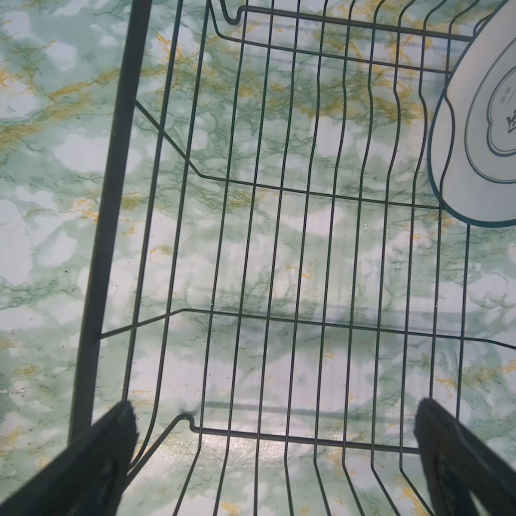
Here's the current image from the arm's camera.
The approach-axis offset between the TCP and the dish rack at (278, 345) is 15.4 centimeters.
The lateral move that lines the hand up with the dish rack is 0.9 centimeters right.
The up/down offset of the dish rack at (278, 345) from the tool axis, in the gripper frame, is 11.5 centimeters down.
